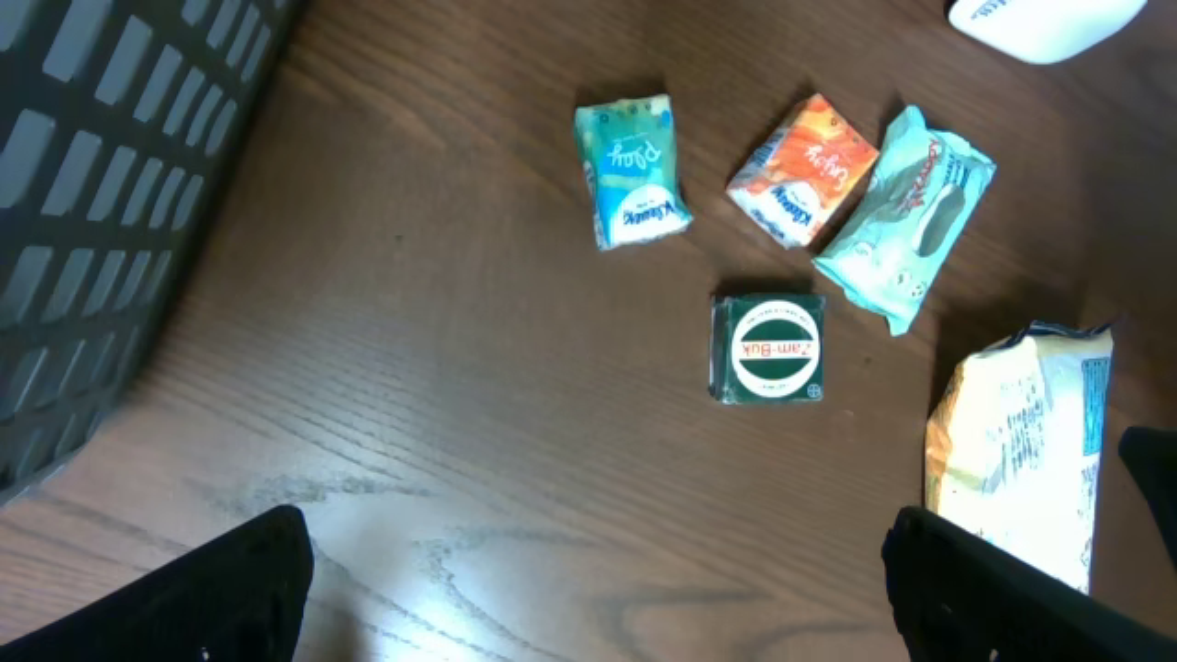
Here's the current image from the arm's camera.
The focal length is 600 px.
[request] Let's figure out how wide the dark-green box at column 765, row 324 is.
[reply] 6.6 cm.
